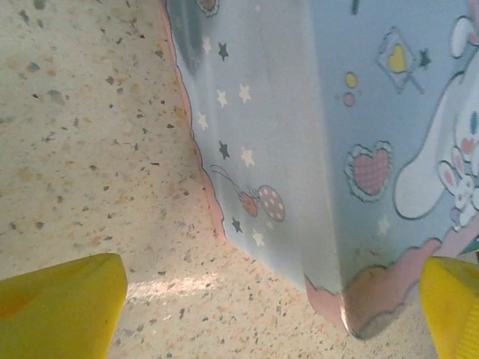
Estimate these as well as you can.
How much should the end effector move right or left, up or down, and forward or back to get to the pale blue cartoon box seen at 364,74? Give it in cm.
2.1 centimetres to the right, 5.2 centimetres up, 1.0 centimetres forward.

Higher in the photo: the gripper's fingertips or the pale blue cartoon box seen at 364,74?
The pale blue cartoon box seen at 364,74.

